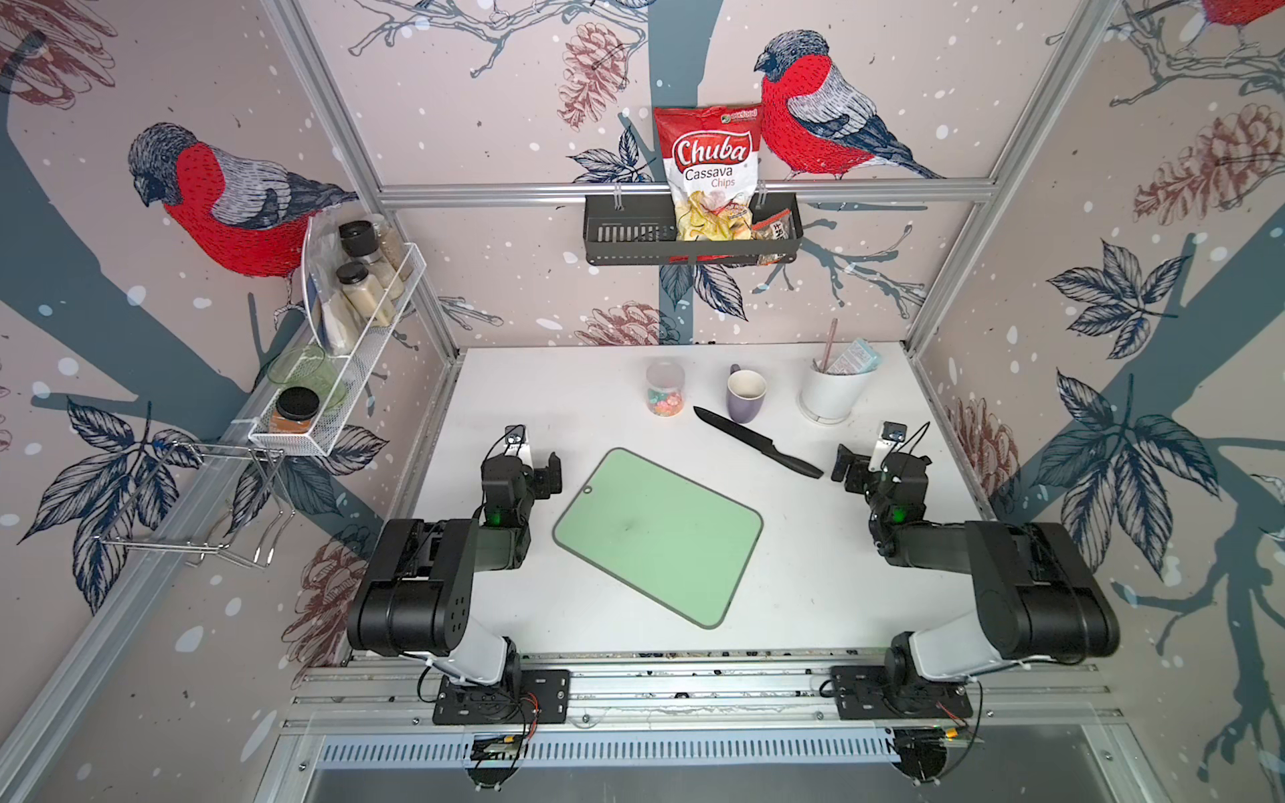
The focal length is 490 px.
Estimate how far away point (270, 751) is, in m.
0.704
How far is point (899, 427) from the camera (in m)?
0.823
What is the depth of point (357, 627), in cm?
44.7
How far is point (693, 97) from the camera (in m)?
0.860
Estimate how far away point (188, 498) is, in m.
0.568
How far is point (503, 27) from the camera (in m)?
0.772
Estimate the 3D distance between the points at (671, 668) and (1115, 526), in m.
0.712
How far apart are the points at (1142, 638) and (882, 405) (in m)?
0.555
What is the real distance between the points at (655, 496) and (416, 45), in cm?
87.2
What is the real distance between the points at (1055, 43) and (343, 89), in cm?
116.6
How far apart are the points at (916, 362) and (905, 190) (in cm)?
49.1
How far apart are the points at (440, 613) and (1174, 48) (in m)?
1.103
